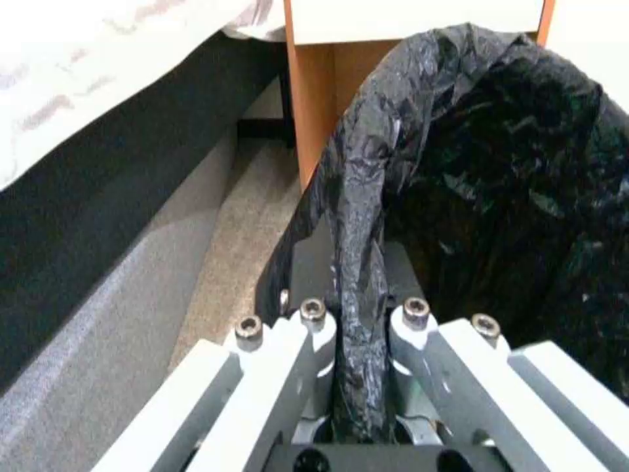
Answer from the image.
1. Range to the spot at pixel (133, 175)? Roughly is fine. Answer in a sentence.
It's roughly 33 cm from the lens.
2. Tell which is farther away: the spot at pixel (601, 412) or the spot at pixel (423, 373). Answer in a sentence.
The farther one is the spot at pixel (423, 373).
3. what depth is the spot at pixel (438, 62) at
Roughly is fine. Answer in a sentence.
It's roughly 14 cm from the lens.
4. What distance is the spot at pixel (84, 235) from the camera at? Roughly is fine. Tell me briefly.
Around 28 cm.
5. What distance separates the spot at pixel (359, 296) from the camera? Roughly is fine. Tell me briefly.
Somewhere near 10 cm.
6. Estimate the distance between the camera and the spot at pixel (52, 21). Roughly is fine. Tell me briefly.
About 20 cm from the camera.
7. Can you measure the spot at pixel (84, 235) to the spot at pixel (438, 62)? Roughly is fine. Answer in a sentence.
They're about 30 cm apart.
